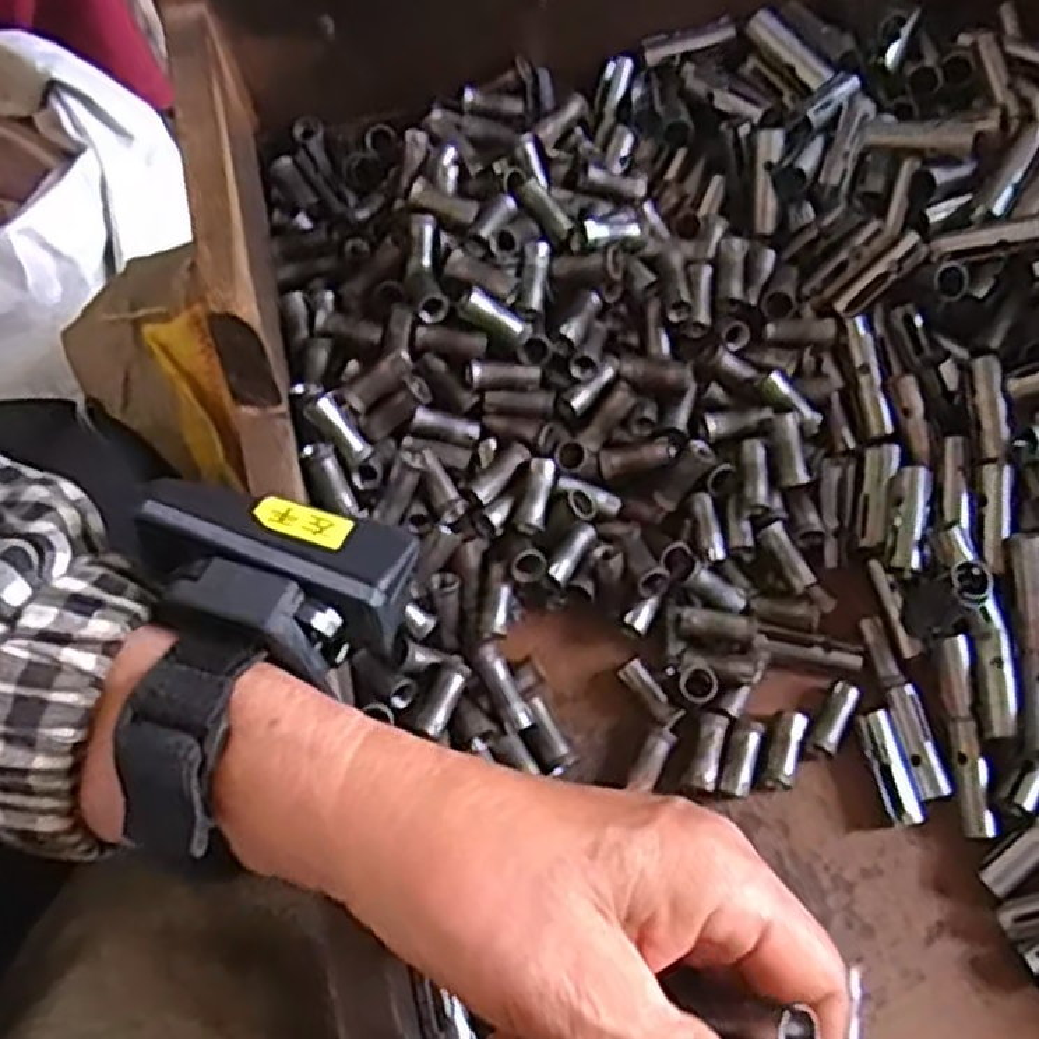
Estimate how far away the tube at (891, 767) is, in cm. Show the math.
Edges: (869, 712), (913, 827)
Real span ≈ 4.0 cm
Apparent span = √((913 - 869)² + (827 - 712)²) = 123 px
Focal length ≈ 1060 px
Distance = focal length · real span / apparent span = 1060 · 4.0 / 123 = 34.5 cm
